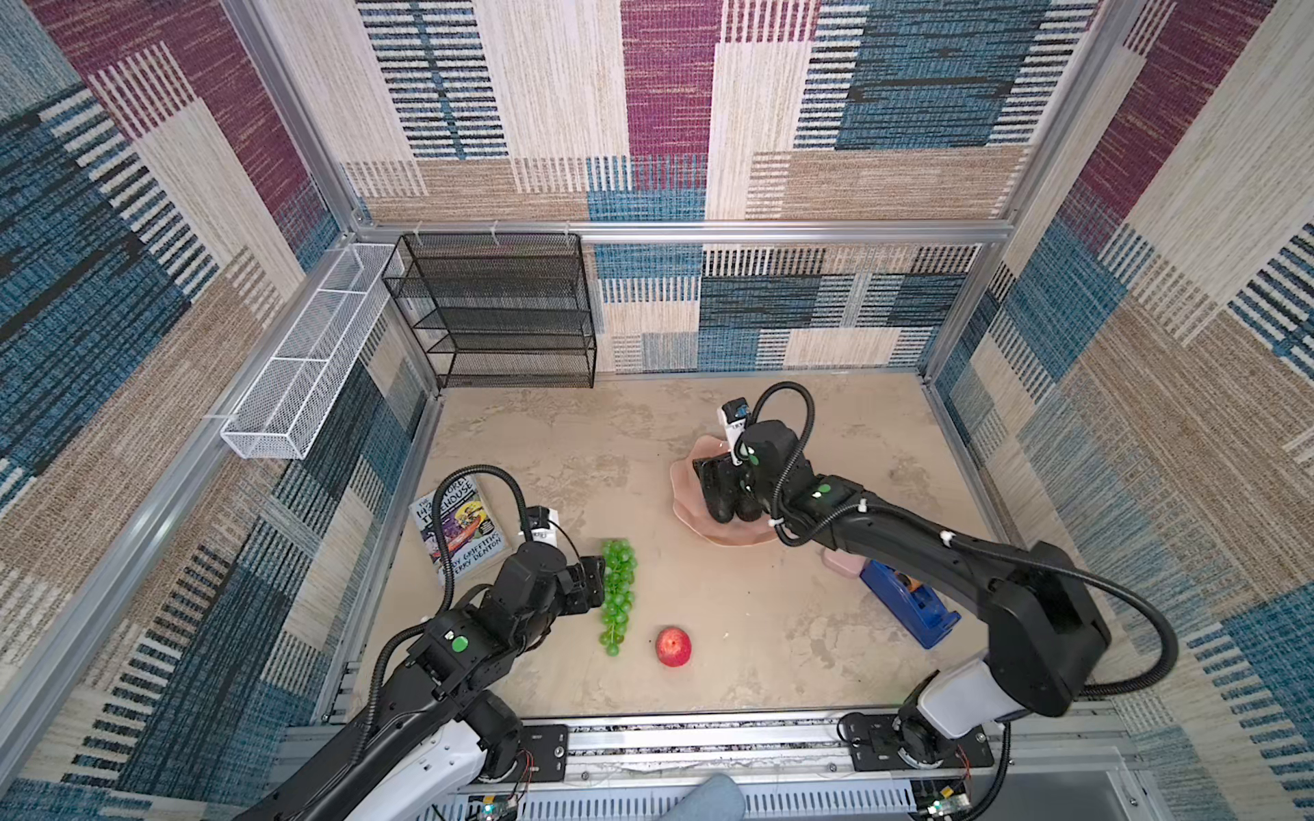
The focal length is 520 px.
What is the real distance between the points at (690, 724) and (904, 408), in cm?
80.4
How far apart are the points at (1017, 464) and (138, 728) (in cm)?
133.3
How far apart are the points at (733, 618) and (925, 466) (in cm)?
52.1
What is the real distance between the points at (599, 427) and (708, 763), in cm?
66.0
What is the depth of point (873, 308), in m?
1.147
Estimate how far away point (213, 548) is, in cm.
65.9
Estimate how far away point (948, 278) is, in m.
1.085
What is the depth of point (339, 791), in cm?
43.6
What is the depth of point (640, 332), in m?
1.185
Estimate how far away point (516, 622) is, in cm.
54.8
